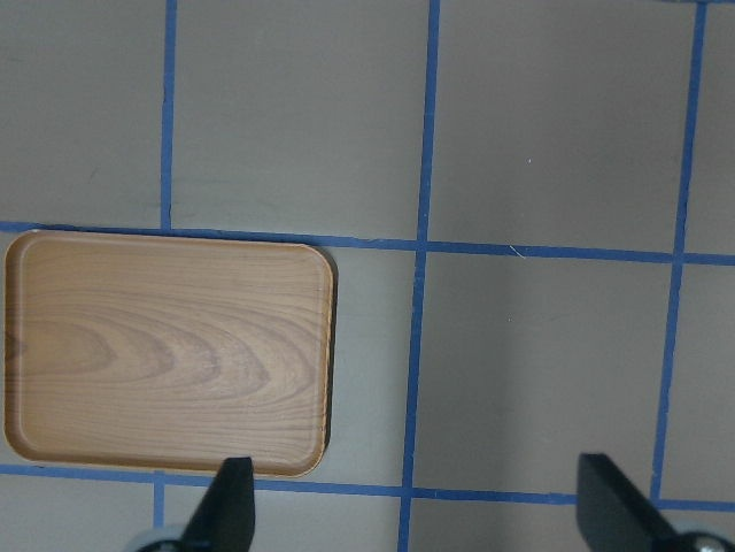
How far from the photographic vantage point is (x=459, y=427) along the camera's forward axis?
1.695 ft

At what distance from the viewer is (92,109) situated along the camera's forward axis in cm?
49.9

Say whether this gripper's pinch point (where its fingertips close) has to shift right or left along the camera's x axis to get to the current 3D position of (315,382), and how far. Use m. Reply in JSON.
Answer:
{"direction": "left", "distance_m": 0.066}

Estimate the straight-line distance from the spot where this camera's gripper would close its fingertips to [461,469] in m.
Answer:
0.389

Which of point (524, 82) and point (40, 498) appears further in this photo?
point (40, 498)

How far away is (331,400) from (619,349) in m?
0.281

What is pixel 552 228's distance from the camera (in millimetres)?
502

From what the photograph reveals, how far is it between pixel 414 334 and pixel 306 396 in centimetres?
12.0

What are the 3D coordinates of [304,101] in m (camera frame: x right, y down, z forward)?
(-0.061, -0.164, 0.497)

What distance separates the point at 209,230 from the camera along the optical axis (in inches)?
19.92

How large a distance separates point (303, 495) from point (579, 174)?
0.406 metres

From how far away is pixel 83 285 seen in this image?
509 millimetres

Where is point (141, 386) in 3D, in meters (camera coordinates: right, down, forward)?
(-0.221, 0.105, 0.515)

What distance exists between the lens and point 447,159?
49.9 cm

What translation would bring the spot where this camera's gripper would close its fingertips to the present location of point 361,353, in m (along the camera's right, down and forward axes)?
(-0.021, 0.015, 0.352)

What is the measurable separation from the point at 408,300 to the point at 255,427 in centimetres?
19.2

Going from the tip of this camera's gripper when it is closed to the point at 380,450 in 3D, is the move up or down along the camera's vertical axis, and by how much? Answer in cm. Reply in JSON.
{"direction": "down", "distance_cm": 11.0}

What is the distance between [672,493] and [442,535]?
228 millimetres

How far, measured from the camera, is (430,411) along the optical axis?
20.31 inches

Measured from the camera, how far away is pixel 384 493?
1.712 feet

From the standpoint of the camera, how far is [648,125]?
49.5 cm

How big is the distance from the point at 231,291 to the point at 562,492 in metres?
0.376

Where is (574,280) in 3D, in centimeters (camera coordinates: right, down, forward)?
(19.4, 0.2, 50.6)
